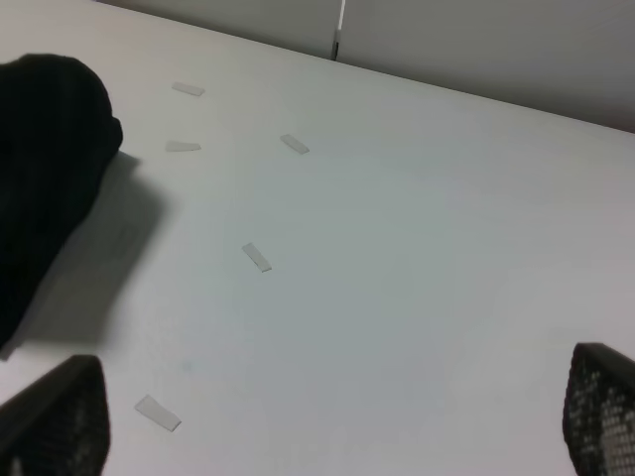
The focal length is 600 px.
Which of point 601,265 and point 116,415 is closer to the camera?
point 116,415

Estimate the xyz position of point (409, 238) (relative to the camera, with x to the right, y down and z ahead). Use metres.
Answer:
(0.075, 0.000, 0.503)

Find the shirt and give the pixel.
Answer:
(45, 169)

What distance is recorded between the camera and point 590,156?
2.037 ft

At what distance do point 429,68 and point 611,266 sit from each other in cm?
30.1

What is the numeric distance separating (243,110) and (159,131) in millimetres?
85

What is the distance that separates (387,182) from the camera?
0.548 meters

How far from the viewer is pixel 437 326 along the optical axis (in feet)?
1.454

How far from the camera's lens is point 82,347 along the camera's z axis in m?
0.385

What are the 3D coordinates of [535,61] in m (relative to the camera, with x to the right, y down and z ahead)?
(0.231, -0.189, 0.653)

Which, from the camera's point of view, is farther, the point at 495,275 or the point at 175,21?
the point at 175,21

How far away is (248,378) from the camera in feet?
1.278

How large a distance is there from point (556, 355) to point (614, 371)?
1.178 ft

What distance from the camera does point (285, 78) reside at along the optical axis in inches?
25.14

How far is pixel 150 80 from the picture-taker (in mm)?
606

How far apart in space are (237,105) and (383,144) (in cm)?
14.8

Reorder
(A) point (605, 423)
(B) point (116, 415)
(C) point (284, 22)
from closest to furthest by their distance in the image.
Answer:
(A) point (605, 423) < (B) point (116, 415) < (C) point (284, 22)

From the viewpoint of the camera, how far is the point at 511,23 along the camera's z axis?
628 mm
